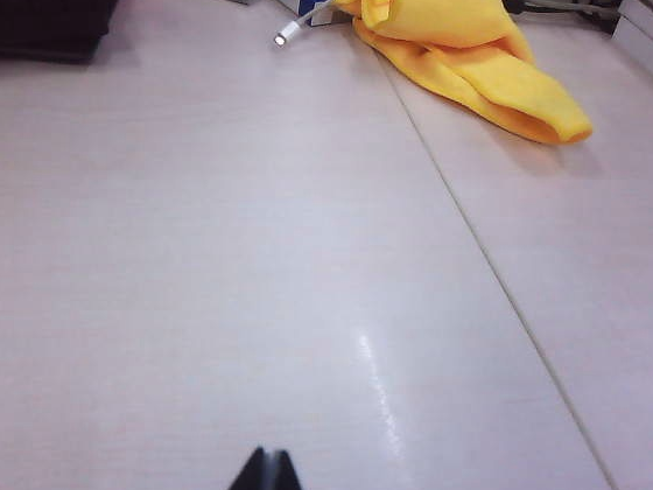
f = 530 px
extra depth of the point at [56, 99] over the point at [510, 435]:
10.3 cm.
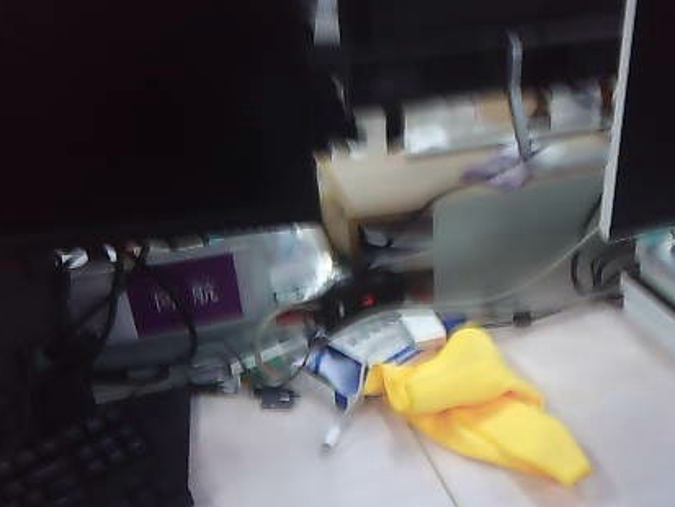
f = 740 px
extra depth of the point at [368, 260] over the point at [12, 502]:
28.4 cm.
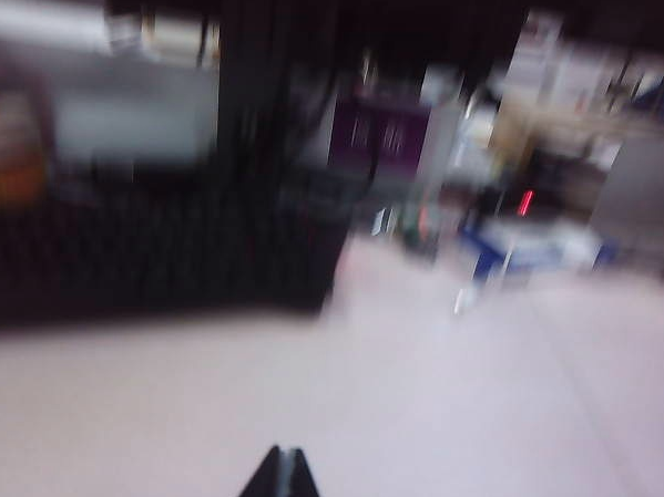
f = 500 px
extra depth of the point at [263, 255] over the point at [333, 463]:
13.3 cm.
